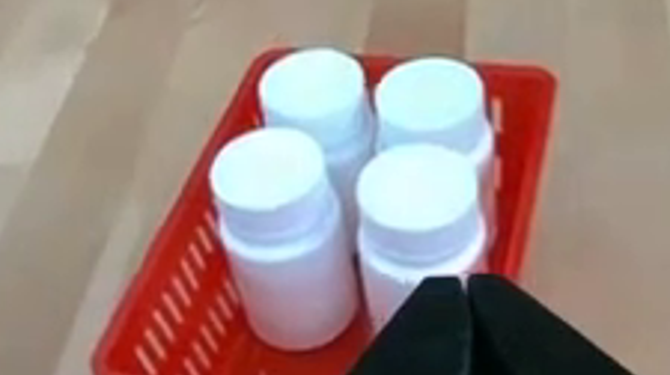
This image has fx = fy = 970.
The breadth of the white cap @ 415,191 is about 4 centimeters.
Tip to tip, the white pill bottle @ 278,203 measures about 8 centimeters.
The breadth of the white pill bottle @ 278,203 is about 4 centimeters.
